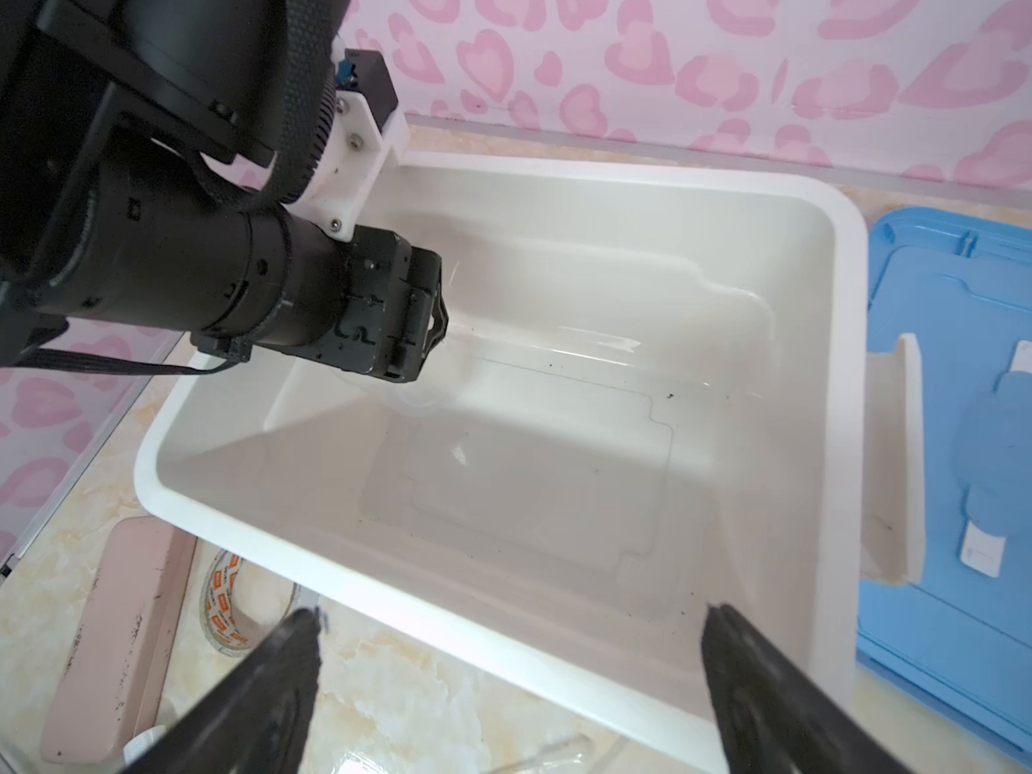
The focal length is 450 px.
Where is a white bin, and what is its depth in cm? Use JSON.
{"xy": [607, 472], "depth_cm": 34.6}
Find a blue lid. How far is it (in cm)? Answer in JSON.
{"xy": [1022, 648], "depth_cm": 25.4}
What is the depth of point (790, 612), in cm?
16.4
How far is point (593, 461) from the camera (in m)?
0.352
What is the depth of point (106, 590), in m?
0.366
